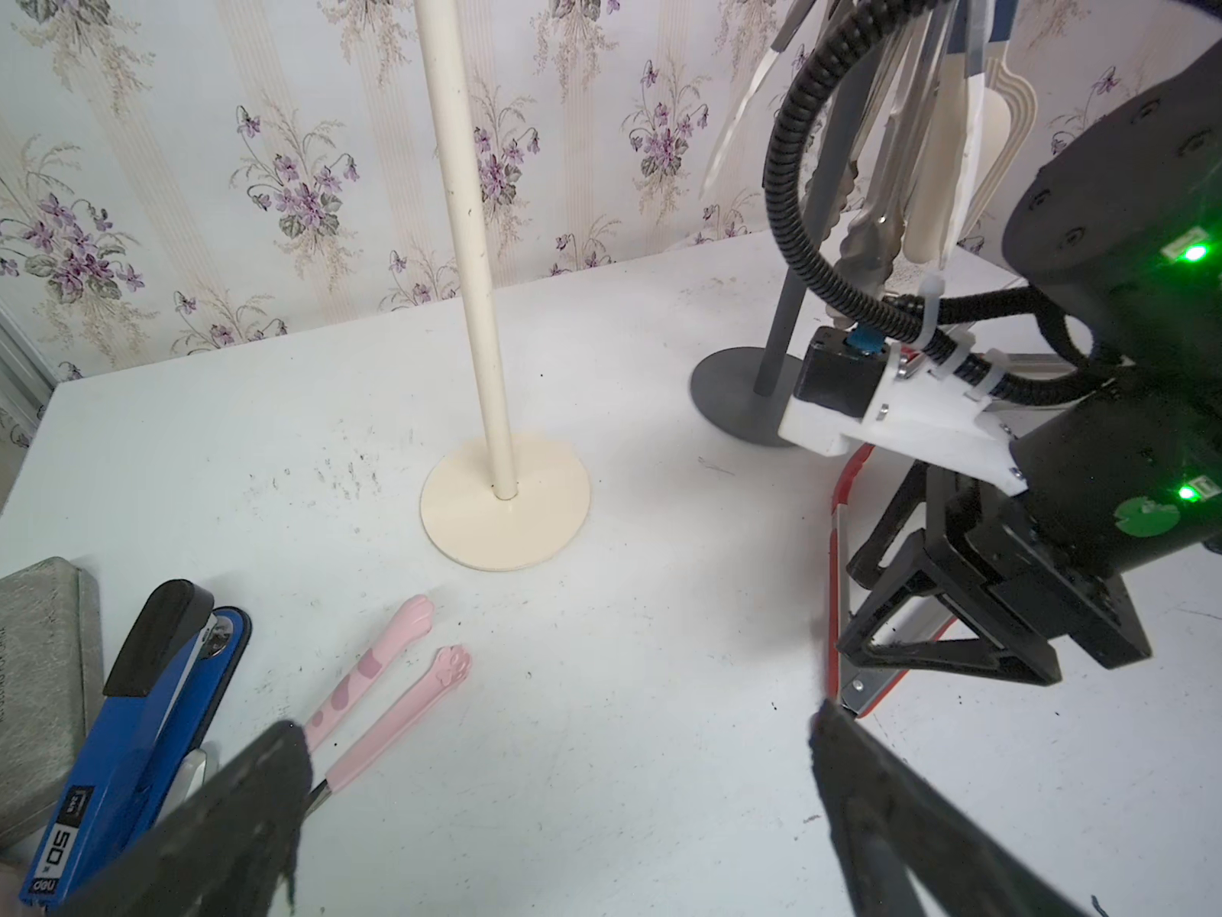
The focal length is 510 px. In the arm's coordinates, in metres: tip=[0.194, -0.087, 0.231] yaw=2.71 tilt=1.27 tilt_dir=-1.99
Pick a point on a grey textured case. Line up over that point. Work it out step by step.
Grey textured case: at (17, 666)
Spot straight below the gripper: (575, 913)
Gap right in the picture ≈ -0.328 m
Gap up in the picture ≈ 0.102 m
Picture right, in the arm's axes = (cos(yaw), sin(yaw)) = (cos(2.71), sin(2.71)) = (-0.908, 0.418)
Picture up, in the arm's axes = (-sin(yaw), cos(yaw)) = (-0.418, -0.908)
Move = gap right * picture right + gap up * picture up = -0.328 * (-0.908, 0.418) + 0.102 * (-0.418, -0.908) = (0.255, -0.230) m
Goal = tip + move = (0.194, -0.087) + (0.255, -0.230) = (0.449, -0.317) m
Distance to move = sqrt(0.255^2 + (-0.230)^2) = 0.343 m
Lined up already (within 0.02 m)? 0.343 >= 0.02, so no
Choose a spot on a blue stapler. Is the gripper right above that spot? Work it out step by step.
Blue stapler: at (185, 641)
Spot straight below the gripper: (575, 913)
Gap right in the picture ≈ -0.229 m
Gap up in the picture ≈ 0.112 m
Picture right, in the arm's axes = (cos(yaw), sin(yaw)) = (cos(2.71), sin(2.71)) = (-0.908, 0.418)
Picture up, in the arm's axes = (-sin(yaw), cos(yaw)) = (-0.418, -0.908)
Move = gap right * picture right + gap up * picture up = -0.229 * (-0.908, 0.418) + 0.112 * (-0.418, -0.908) = (0.161, -0.197) m
Goal = tip + move = (0.194, -0.087) + (0.161, -0.197) = (0.355, -0.284) m
Distance to move = sqrt(0.161^2 + (-0.197)^2) = 0.254 m
Lined up (within 0.02 m)? 0.254 >= 0.02, so no
